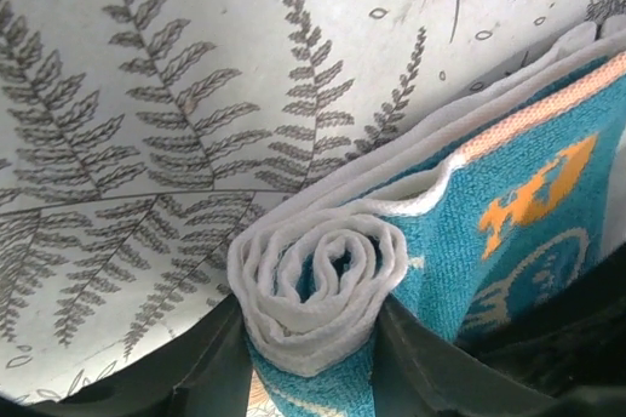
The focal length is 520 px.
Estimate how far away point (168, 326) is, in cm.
14.0
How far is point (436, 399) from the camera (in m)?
0.07
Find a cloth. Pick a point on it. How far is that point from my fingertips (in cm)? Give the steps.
Where the fingertips would meet: pixel (310, 294), depth ~ 14.9 cm
Cloth: pixel (482, 217), depth ~ 15.2 cm
Forward = object depth - fingertip depth = 15.2 - 14.9 = 0.3 cm
Right of the fingertips ~ 5.0 cm
Down from the fingertips ~ -2.2 cm
Distance = sqrt(forward**2 + right**2 + down**2) = sqrt(0.3**2 + 5.0**2 + (-2.2)**2) = 5.5 cm
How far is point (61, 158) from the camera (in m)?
0.10
